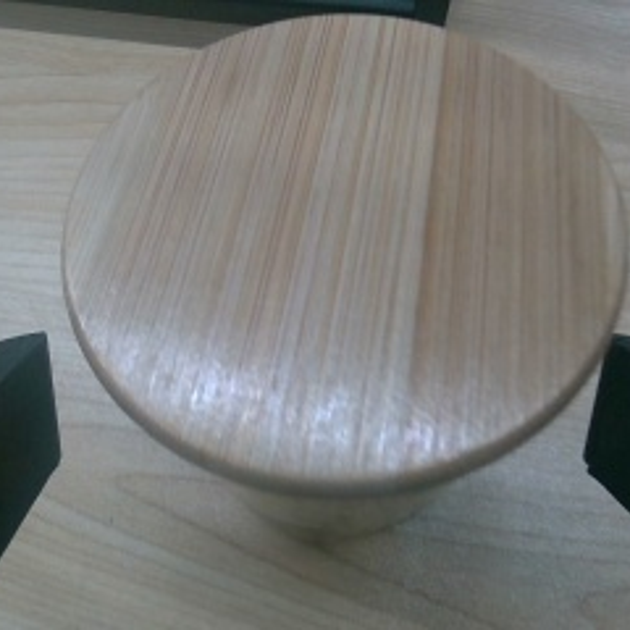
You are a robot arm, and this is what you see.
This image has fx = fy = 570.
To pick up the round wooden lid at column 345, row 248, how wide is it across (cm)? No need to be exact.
About 6 centimetres, judging by the image.
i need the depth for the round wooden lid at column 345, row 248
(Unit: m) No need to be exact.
Maybe 0.07 metres.
